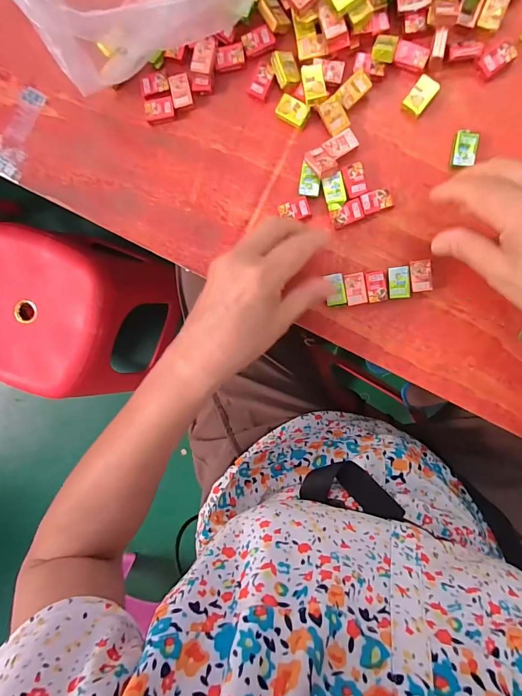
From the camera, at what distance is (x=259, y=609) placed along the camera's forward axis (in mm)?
205

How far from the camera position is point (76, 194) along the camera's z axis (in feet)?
1.14

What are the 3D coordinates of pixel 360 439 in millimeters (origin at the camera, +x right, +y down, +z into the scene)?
(105, 96, 388)

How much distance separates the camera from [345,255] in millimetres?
318

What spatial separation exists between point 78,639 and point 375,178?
1.251 feet

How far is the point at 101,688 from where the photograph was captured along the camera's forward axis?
0.594ft

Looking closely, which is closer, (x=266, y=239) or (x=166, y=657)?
(x=166, y=657)

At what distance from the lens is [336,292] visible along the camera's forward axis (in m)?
0.31

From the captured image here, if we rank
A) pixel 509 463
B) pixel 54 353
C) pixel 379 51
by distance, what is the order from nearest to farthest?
pixel 379 51 → pixel 509 463 → pixel 54 353

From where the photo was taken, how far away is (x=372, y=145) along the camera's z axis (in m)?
0.31

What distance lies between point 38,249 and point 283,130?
21.85 inches

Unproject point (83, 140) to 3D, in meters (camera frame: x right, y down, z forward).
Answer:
(-0.160, -0.187, 0.342)

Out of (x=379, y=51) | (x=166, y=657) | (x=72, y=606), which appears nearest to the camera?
(x=166, y=657)

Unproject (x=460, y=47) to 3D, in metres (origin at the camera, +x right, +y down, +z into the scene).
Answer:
(0.153, -0.230, 0.284)

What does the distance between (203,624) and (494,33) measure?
0.46 metres

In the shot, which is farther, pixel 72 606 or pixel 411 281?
pixel 411 281

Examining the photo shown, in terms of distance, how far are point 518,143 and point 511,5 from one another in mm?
102

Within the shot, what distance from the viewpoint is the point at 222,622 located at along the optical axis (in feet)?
0.69

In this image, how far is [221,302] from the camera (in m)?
0.25

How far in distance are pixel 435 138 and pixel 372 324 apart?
15.8 cm

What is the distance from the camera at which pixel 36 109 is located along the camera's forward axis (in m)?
0.34

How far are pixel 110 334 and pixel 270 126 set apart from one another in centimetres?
52.0

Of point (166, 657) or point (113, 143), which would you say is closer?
point (166, 657)
